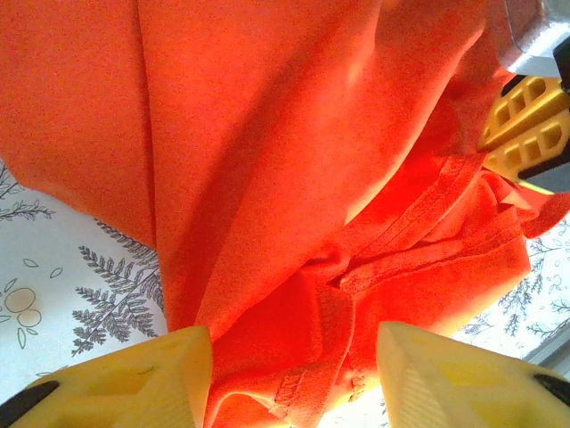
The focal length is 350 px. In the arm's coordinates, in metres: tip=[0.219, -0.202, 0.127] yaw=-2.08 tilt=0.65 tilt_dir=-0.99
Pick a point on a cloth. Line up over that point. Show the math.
Cloth: at (281, 144)
Going straight down, the gripper lands at: (243, 306)
Offset right in the picture ≈ 0.019 m
Offset up in the picture ≈ 0.079 m
Picture right, in the arm's axes = (cos(yaw), sin(yaw)) = (cos(-2.08), sin(-2.08)) = (-0.487, -0.873)
Picture up, in the arm's axes = (-sin(yaw), cos(yaw)) = (0.873, -0.487)
Move = offset right × picture right + offset up × picture up = 0.019 × (-0.487, -0.873) + 0.079 × (0.873, -0.487) = (0.060, -0.055) m
Target = tip + move = (0.219, -0.202) + (0.060, -0.055) = (0.279, -0.257) m
Distance to move = √(0.060² + (-0.055)²) = 0.081 m
Lined up already (within 0.02 m)? 0.081 ≥ 0.02, so no
